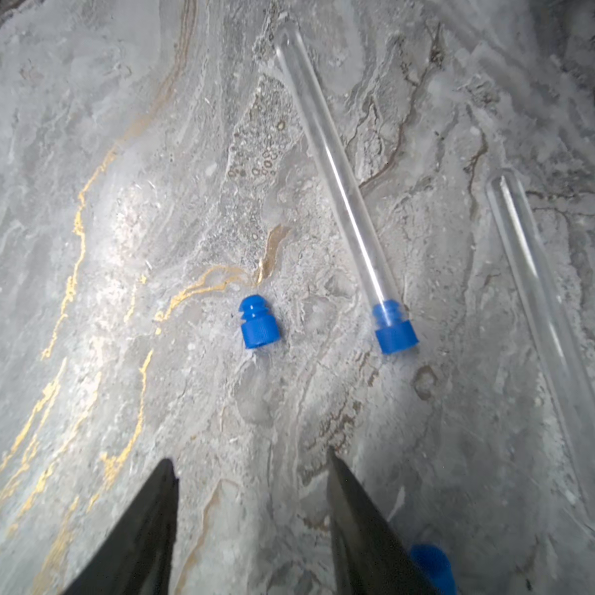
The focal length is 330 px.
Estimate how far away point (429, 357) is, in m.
0.154
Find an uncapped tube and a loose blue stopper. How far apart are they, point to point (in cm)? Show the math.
Uncapped tube: at (543, 288), depth ≈ 16.0 cm
Loose blue stopper: at (255, 323), depth ≈ 14.3 cm
Difference in the image plane ≈ 14.0 cm
Depth difference = 16.0 − 14.3 = 1.7 cm
Straight-line distance = √(difference in the image plane² + depth difference²) = √(14.0² + 1.7²) = 14.1 cm
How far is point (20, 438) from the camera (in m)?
0.144
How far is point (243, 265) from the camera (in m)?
0.157
